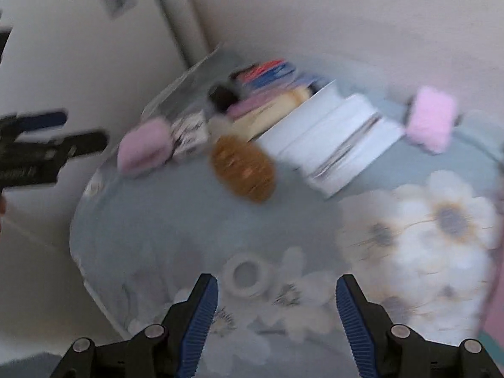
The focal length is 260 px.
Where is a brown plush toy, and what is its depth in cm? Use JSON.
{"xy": [243, 167], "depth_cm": 21.7}
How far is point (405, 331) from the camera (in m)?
0.072
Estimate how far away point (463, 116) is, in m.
0.238
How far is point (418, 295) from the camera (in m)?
0.179
